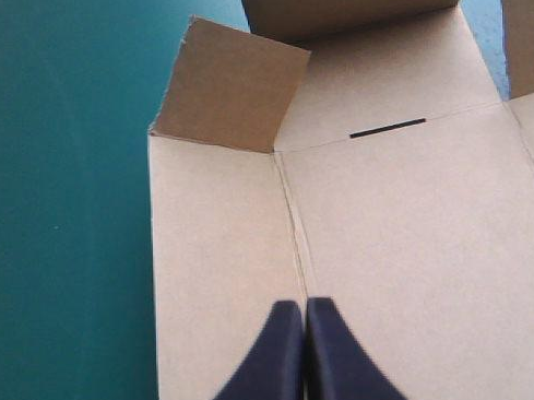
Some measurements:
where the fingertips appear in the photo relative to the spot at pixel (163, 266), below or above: Below
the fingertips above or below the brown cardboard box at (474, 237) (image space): Below
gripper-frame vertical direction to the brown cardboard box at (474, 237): Down
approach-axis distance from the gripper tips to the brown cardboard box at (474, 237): 9.0 inches
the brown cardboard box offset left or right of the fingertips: Right: 4.7 inches
